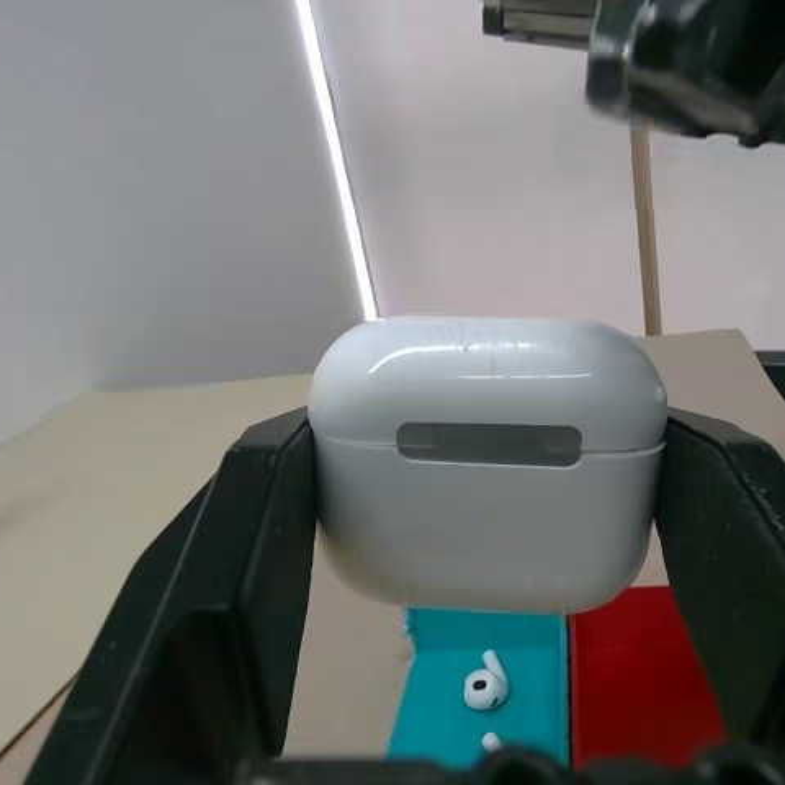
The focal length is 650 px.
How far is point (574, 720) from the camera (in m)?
0.204
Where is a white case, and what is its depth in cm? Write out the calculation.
Position in the image: (488, 458)
Edge pixels: (317, 457), (656, 469)
Apparent span = √((656 - 317)² + (469 - 457)²) = 339 px
Physical span ≈ 4.6 cm
Depth = focal length · physical span / apparent span = 650 · 4.6 / 339 = 8.8 cm
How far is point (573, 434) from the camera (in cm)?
8.4
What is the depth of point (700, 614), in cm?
7.6
